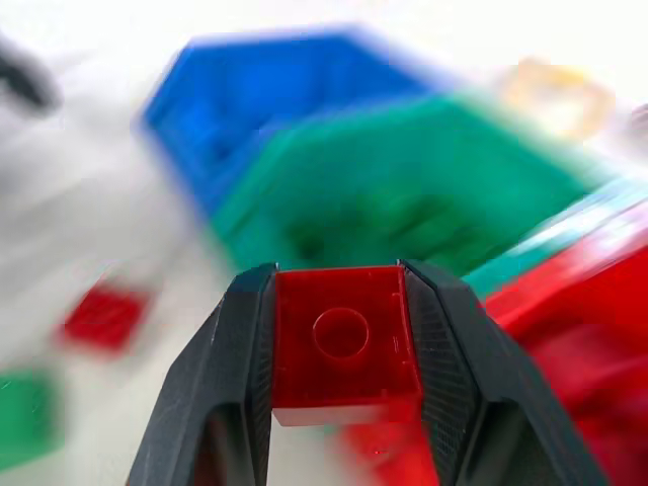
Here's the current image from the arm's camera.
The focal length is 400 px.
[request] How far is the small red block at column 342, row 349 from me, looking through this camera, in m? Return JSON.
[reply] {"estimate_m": 0.089}
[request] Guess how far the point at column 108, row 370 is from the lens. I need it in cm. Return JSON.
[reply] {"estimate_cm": 20.7}
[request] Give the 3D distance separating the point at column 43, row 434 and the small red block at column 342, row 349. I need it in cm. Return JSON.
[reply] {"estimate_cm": 17.8}
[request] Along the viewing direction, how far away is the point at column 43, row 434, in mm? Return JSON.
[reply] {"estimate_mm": 185}
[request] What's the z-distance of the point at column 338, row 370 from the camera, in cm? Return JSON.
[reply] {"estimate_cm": 8.4}
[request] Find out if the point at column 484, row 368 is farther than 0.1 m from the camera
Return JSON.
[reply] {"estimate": false}
